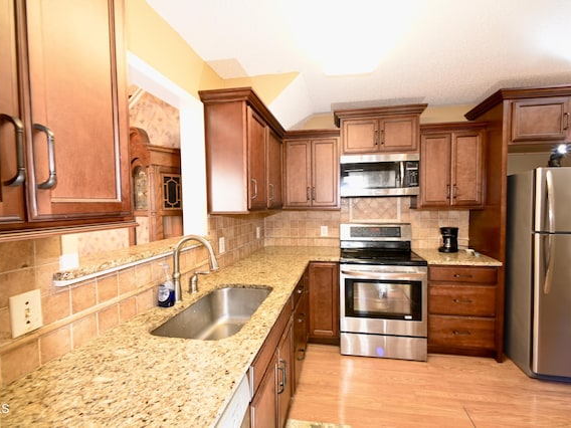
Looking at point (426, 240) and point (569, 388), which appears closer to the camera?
point (569, 388)

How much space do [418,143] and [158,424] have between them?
2.80 meters

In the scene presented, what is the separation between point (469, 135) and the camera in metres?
2.49

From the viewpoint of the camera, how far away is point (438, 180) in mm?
2562

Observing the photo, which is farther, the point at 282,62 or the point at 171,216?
the point at 171,216

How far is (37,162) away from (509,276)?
320cm

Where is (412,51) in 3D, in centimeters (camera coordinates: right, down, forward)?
(97, -123, 186)

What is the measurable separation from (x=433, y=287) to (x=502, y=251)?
684 millimetres

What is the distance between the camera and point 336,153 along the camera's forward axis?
280 cm

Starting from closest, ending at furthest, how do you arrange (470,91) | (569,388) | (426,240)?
(569,388), (470,91), (426,240)

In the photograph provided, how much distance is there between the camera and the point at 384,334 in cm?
236

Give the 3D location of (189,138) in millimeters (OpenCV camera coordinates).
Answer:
(-714, -570, 1937)

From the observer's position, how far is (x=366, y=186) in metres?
2.66

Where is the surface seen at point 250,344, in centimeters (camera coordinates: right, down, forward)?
(-13, 51, 100)

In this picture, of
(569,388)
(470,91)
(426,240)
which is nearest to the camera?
(569,388)

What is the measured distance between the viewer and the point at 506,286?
2.28 metres

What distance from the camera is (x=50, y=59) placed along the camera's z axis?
65cm

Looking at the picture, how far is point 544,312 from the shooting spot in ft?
6.28

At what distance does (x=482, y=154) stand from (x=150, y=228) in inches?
137

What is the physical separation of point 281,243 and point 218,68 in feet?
6.63

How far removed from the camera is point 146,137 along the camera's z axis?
2.70 metres

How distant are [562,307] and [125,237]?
412 centimetres
